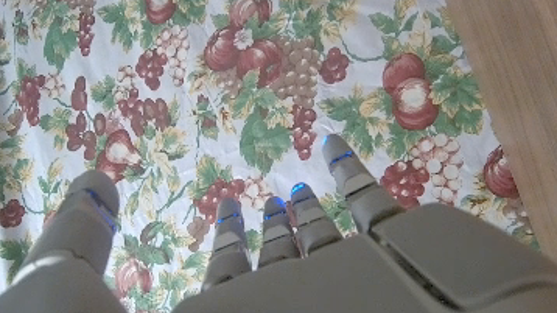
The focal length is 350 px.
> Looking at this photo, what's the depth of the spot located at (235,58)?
53.2 centimeters
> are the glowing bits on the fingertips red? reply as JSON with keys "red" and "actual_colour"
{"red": false, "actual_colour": "blue"}
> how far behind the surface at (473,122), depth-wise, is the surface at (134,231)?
7.7 centimeters
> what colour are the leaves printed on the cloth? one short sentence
The printed leaves are green and yellowish.
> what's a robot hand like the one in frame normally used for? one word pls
Grasping
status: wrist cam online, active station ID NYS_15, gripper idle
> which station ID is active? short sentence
The active station ID is NYS_15.
